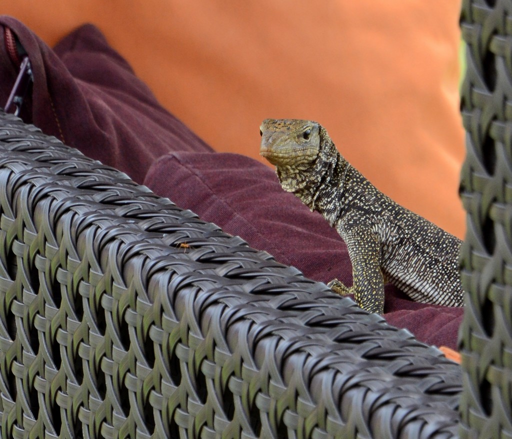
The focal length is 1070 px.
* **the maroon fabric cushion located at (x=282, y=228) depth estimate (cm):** 83
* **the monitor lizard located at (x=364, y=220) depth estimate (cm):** 82
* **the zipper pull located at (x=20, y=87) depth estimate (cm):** 93
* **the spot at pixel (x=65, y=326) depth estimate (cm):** 58
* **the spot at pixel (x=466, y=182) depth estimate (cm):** 48
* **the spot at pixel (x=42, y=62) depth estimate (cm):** 93
